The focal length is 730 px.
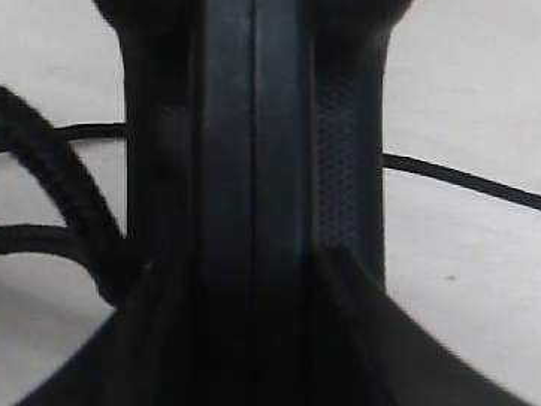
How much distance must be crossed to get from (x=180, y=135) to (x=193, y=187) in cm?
2.5

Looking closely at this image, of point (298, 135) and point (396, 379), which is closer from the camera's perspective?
point (396, 379)

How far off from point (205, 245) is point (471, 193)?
24.1cm

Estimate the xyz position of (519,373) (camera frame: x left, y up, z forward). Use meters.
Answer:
(-0.106, -0.073, 0.337)

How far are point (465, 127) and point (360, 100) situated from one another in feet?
0.672

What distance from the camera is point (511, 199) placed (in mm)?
331

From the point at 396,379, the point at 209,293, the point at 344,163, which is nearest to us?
the point at 396,379

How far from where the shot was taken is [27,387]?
1.056 feet

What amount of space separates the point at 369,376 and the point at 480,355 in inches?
10.65

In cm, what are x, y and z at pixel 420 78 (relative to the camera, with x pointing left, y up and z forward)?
(-6.6, 5.5, 32.6)

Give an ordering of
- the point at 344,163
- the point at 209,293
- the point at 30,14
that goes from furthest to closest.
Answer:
the point at 30,14
the point at 344,163
the point at 209,293

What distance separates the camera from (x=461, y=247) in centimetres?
33.2

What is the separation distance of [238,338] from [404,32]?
0.244 meters

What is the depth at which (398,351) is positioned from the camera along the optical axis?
3.32 inches

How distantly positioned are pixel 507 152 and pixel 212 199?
24.7cm

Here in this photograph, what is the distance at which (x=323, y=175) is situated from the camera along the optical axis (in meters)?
0.135

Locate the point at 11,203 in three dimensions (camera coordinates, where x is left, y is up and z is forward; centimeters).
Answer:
(11.4, 0.0, 31.8)

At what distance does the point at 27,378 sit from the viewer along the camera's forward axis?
0.322 metres

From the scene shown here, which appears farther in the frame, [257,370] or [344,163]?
[344,163]

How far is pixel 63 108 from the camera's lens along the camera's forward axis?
317mm

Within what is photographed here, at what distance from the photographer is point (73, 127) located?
317 mm

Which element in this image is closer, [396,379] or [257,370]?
[396,379]

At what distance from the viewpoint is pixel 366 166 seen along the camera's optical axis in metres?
0.138
